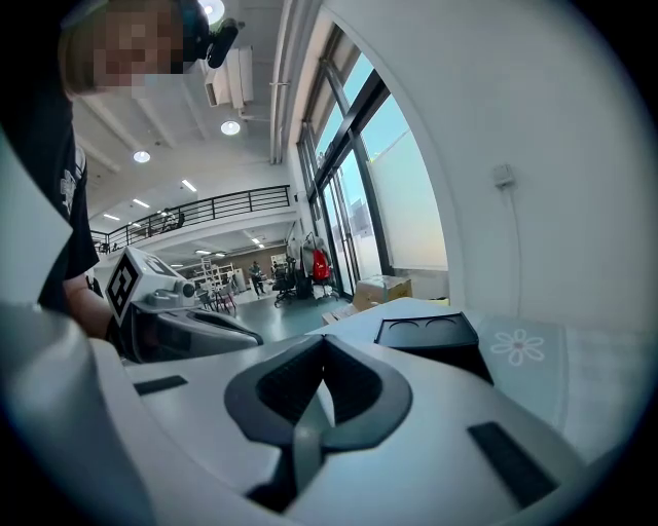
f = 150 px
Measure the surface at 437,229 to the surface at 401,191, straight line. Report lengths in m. roughly 0.52 m
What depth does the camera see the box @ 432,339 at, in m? roughly 0.30 m
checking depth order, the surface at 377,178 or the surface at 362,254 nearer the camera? the surface at 377,178
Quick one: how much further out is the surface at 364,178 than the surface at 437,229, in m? roughly 0.65 m
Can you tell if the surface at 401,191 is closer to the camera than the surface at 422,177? no
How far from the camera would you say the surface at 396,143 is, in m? roughly 1.22 m
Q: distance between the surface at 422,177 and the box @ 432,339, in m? roughly 1.30 m
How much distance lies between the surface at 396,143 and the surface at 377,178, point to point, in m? roughly 0.46 m
